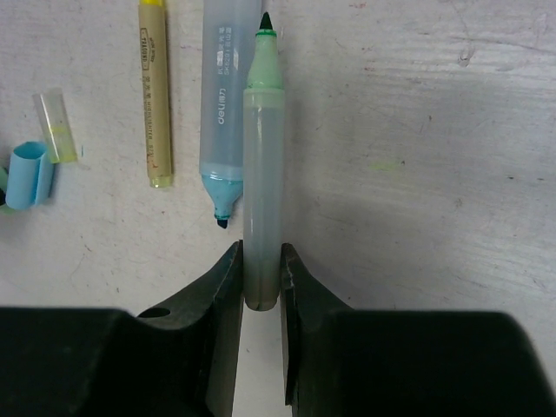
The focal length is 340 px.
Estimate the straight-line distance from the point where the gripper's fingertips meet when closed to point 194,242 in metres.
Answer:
0.048

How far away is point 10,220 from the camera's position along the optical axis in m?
0.249

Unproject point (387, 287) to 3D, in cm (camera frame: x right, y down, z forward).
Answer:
(4.5, 3.1, 14.0)

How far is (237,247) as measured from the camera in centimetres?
13.6

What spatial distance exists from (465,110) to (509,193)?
0.104ft

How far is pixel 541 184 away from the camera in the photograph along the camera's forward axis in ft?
0.359

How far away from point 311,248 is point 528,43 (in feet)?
0.338

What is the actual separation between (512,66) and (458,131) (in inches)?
0.93

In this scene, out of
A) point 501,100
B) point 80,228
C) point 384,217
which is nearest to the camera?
point 501,100

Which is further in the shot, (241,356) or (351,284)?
(241,356)

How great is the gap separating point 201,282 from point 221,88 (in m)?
0.078

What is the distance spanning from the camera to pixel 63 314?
0.034 m

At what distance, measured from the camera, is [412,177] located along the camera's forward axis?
0.126 m

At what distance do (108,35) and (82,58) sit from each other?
23 millimetres

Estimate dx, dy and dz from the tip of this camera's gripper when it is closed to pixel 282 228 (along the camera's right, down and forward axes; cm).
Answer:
(0.8, -1.0, 0.4)

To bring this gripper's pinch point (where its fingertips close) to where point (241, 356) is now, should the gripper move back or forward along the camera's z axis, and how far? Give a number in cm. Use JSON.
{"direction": "forward", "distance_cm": 3.5}

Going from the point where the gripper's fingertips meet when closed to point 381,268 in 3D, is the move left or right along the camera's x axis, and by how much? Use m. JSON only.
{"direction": "right", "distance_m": 0.049}

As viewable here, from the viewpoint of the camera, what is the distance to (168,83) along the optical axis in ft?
0.524

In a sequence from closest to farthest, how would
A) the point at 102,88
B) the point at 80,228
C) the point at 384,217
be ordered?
the point at 384,217 < the point at 102,88 < the point at 80,228

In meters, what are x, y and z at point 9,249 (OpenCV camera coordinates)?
(-0.208, 0.028, 0.260)

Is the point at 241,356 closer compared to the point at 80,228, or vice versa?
the point at 241,356

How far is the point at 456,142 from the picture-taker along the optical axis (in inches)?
4.60

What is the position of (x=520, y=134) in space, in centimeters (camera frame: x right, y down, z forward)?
(7.8, -2.6, 10.8)

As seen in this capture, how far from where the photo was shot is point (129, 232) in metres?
0.198

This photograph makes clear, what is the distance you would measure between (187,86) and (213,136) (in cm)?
3.5

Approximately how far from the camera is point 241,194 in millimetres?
151

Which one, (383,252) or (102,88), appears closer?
(383,252)
